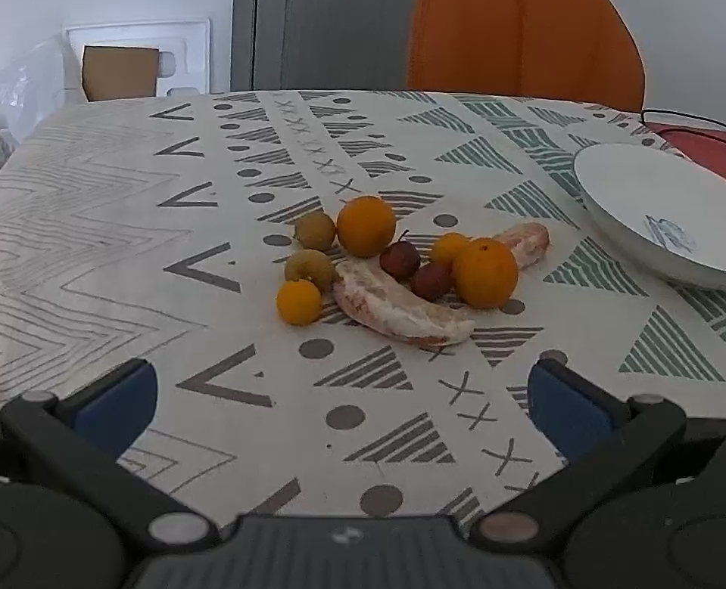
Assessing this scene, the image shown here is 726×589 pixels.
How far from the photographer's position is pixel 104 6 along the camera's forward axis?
140.6 centimetres

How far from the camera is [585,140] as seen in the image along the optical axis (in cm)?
56.8

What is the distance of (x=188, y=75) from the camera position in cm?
160.7

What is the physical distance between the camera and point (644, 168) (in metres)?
0.475

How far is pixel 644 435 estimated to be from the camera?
8.3cm

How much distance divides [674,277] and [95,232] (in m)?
0.404

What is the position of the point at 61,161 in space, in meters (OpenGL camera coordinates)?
(-0.252, 0.106, -0.414)

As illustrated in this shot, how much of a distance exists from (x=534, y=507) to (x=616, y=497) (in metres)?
0.015

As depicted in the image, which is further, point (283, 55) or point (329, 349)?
point (283, 55)

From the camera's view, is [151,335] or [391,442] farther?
[151,335]

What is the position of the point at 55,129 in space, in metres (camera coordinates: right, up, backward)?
(-0.291, 0.149, -0.458)

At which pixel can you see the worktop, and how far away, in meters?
(85, 255), 0.322 meters

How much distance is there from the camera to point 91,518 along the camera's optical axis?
0.060 metres

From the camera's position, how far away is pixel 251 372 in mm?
276

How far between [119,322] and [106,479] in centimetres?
23.6

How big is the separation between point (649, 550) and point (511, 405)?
0.229 meters

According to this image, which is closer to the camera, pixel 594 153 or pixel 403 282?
pixel 403 282

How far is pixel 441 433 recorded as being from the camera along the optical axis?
0.261 metres
